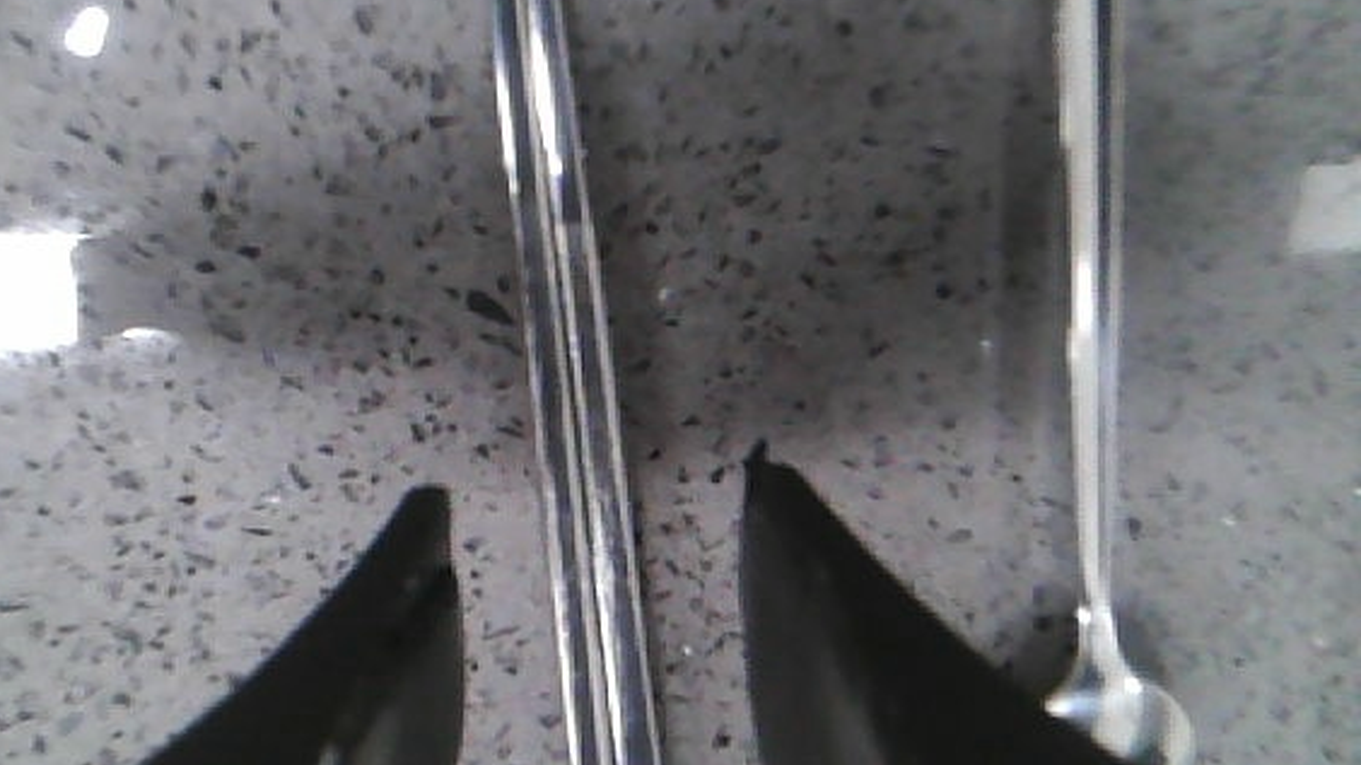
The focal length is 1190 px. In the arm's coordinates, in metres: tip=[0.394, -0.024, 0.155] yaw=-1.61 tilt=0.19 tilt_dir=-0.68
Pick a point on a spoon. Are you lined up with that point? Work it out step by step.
Spoon: at (1106, 698)
Going straight down, the gripper lands at: (570, 418)
Gap right in the image ≈ 0.080 m
Gap up in the image ≈ -0.051 m
Image right, in the arm's axes = (cos(yaw), sin(yaw)) = (cos(-1.61), sin(-1.61)) = (-0.039, -0.999)
Image up, in the arm's axes = (-sin(yaw), cos(yaw)) = (0.999, -0.039)
Move = gap right × image right + gap up × image up = 0.080 × (-0.039, -0.999) + (-0.051) × (0.999, -0.039) = (-0.054, -0.078) m
Goal = tip + move = (0.394, -0.024) + (-0.054, -0.078) = (0.340, -0.102) m
Length of the move = √((-0.054)² + (-0.078)²) = 0.095 m
Lined up (within 0.02 m)? 0.095 ≥ 0.02, so no
